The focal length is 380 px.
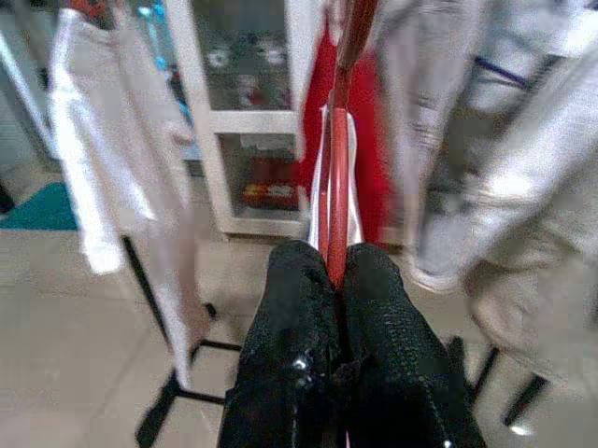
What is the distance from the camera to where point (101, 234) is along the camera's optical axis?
44.3 centimetres

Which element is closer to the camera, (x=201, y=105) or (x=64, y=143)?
(x=64, y=143)

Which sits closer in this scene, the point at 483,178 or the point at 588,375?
the point at 483,178

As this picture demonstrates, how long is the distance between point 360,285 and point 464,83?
0.36 m

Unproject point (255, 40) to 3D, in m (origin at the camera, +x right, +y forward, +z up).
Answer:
(-0.112, 0.946, 0.449)

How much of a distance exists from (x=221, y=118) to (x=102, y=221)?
2.091 feet

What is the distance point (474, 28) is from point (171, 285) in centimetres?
51.6

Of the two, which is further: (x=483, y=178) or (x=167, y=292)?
(x=167, y=292)

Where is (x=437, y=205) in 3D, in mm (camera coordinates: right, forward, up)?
(142, 387, 13)

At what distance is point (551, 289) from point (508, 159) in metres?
0.21

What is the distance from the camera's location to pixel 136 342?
3.220ft

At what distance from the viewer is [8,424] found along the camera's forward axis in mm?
848

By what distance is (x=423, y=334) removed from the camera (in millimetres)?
62

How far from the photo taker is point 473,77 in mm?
365

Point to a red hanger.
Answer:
(338, 178)

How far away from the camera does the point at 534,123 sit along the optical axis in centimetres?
30.7

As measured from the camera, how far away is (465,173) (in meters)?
0.38

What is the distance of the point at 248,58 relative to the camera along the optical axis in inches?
38.49
